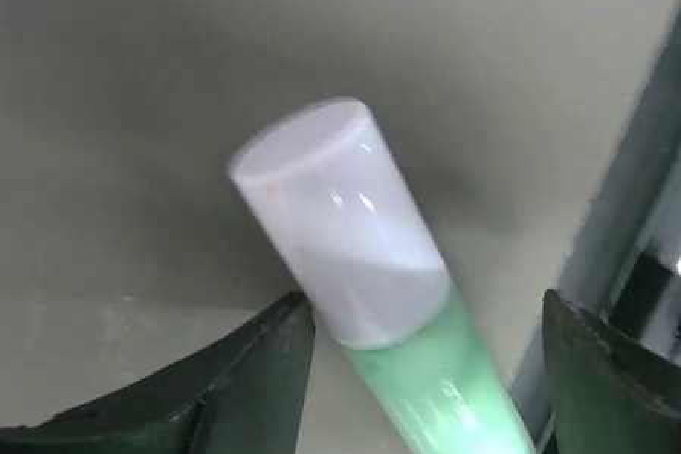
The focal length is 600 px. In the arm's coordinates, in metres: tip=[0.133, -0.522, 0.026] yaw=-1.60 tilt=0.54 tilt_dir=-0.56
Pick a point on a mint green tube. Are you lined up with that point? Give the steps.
Mint green tube: at (435, 381)
Spot straight below the gripper: (425, 305)
Gap right in the picture ≈ -0.002 m
Gap up in the picture ≈ -0.011 m
Picture right, in the arm's axes = (cos(yaw), sin(yaw)) = (cos(-1.60), sin(-1.60)) = (-0.029, -1.000)
Picture up, in the arm's axes = (-sin(yaw), cos(yaw)) = (1.000, -0.029)
Move = gap right * picture right + gap up * picture up = -0.002 * (-0.029, -1.000) + (-0.011) * (1.000, -0.029) = (-0.011, 0.002) m
Goal = tip + move = (0.133, -0.522) + (-0.011, 0.002) = (0.122, -0.520) m
Length of the move = sqrt((-0.011)^2 + 0.002^2) = 0.011 m
Lined up (within 0.02 m)? 0.011 < 0.02, so yes
